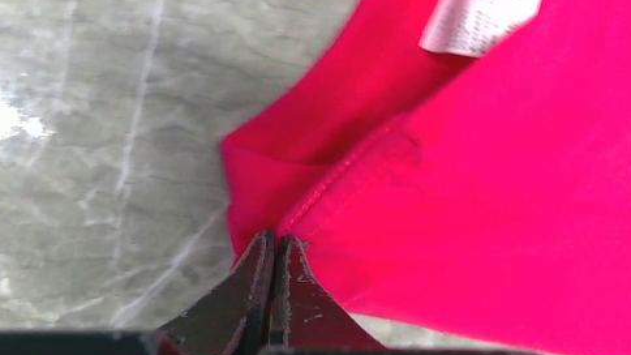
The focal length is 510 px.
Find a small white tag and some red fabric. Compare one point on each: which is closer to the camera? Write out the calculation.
Small white tag: at (477, 12), depth ≈ 16.7 cm
Red fabric: at (520, 196), depth ≈ 21.9 cm
Comparison: 16.7 < 21.9
Answer: small white tag
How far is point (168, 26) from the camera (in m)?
0.153
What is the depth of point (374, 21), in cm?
17.3
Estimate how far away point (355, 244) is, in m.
0.198
